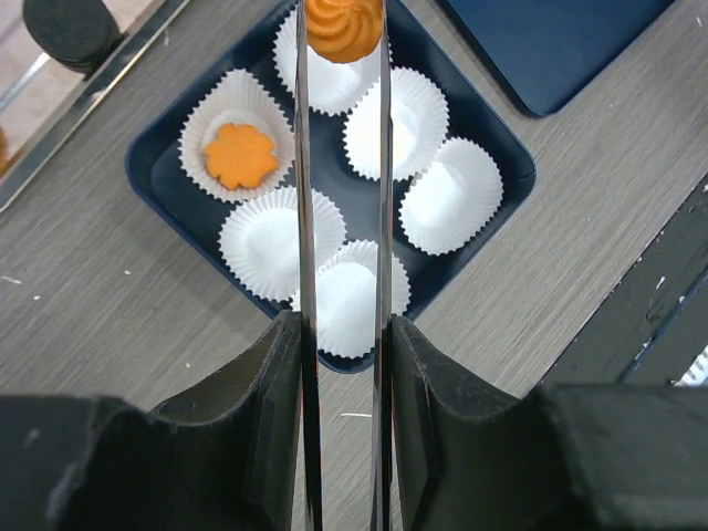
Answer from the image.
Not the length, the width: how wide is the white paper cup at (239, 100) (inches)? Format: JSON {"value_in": 2.6}
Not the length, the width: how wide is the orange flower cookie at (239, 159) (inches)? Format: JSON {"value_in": 1.5}
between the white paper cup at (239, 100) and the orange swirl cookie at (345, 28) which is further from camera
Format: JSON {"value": "white paper cup"}
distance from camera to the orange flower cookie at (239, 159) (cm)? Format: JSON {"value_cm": 27.5}
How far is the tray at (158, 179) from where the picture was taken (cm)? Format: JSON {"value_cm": 27.8}
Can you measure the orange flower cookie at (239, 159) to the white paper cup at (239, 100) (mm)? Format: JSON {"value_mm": 36}
